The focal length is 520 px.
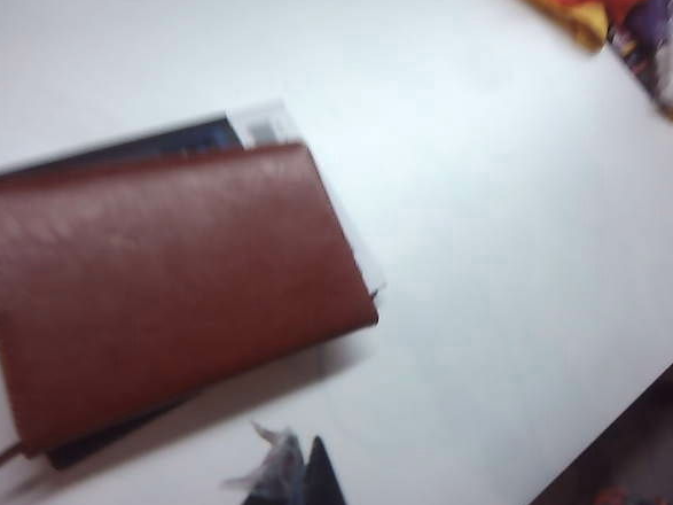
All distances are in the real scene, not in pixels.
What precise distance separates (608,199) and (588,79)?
0.186 meters

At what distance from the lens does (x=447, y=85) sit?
561 millimetres

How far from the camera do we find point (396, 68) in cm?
53.9

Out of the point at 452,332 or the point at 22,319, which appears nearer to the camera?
the point at 22,319

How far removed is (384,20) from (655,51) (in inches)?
17.76

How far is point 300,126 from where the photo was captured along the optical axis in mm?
461

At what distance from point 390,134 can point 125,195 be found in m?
0.263

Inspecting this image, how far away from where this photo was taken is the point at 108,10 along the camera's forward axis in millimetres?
426

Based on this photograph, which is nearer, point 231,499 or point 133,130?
point 231,499

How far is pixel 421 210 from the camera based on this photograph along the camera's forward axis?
0.481 meters

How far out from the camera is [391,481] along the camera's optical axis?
375 millimetres

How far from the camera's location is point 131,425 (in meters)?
0.326

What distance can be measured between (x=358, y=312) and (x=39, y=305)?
192 millimetres

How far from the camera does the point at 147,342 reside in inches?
11.97

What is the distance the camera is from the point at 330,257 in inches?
14.59

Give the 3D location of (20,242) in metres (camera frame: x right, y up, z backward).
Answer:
(-0.175, 0.005, -0.296)

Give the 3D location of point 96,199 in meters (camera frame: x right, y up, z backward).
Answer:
(-0.145, 0.032, -0.320)

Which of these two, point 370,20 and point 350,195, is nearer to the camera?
point 350,195

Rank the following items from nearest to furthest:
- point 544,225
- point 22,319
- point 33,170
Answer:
point 22,319 < point 33,170 < point 544,225

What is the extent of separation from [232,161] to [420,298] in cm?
19.4

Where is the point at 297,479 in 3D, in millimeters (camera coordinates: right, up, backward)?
(-7, -40, -94)

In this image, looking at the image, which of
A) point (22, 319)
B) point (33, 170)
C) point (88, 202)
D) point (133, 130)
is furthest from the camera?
point (133, 130)

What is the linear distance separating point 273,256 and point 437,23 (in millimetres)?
392
